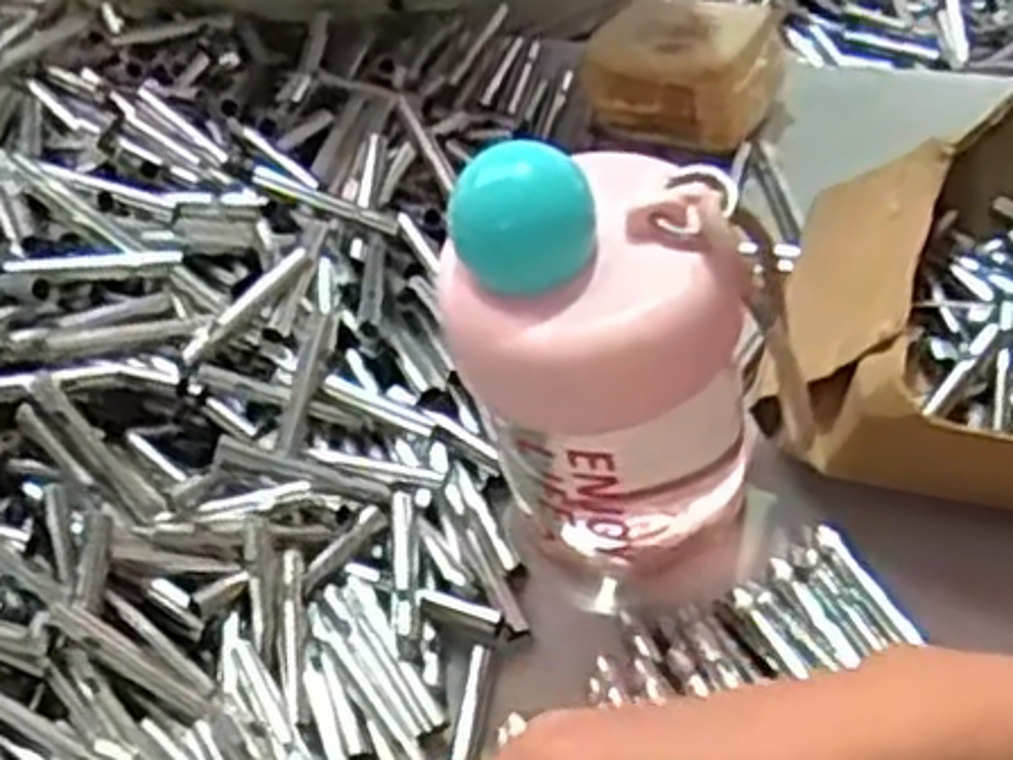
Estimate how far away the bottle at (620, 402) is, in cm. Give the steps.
Edge pixels: (599, 150), (599, 610)
Physical size ≈ 15.0 cm
Apparent size = 610 - 150 = 460 px
Focal length ≈ 1300 px
Depth = focal length * physical size / apparent size = 1300 * 15.0 / 460 = 42.4 cm
